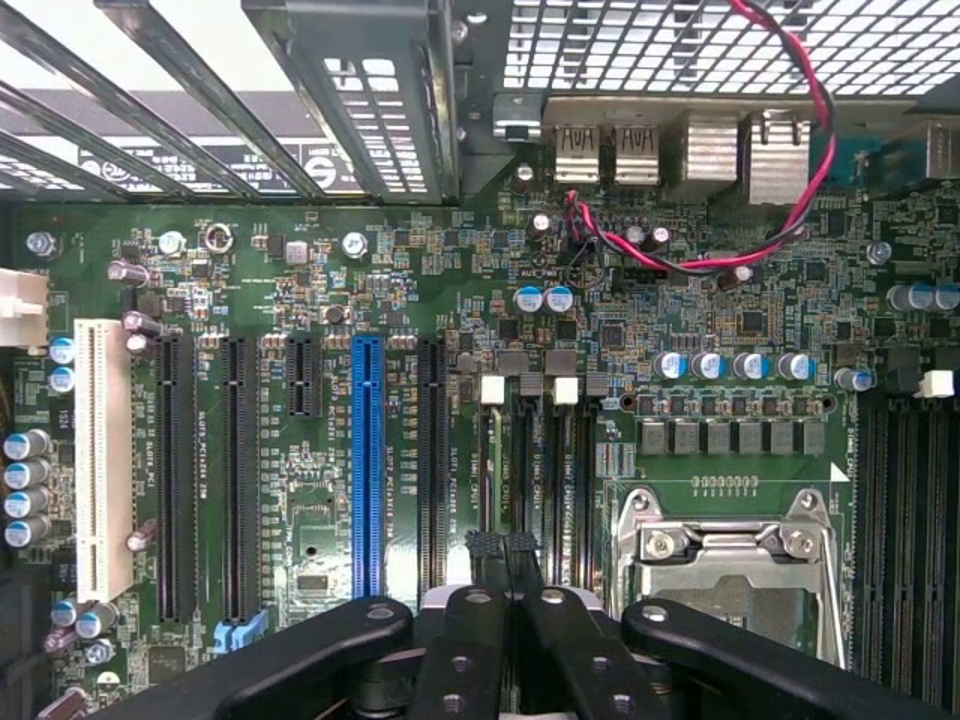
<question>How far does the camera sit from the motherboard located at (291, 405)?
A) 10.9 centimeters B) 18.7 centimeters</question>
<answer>B)</answer>
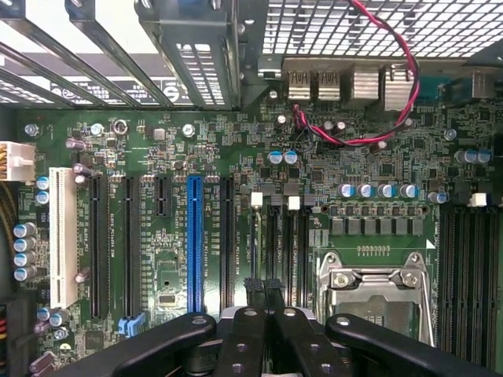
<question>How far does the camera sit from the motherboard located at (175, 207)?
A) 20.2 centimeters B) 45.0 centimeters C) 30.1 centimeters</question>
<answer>A)</answer>
